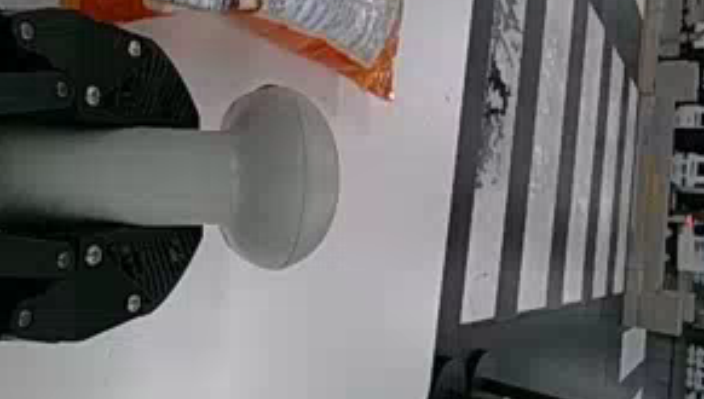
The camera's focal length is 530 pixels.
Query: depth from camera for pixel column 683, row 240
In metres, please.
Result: 7.78 m.
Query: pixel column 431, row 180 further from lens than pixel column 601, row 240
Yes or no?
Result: No.
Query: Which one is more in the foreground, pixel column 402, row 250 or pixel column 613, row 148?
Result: Pixel column 402, row 250.
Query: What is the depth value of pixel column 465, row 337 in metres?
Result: 2.44 m.
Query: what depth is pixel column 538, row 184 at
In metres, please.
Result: 3.13 m.
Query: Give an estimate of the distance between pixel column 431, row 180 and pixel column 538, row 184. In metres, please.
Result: 2.81 m.
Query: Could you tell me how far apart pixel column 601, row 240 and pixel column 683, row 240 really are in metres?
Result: 4.21 m.
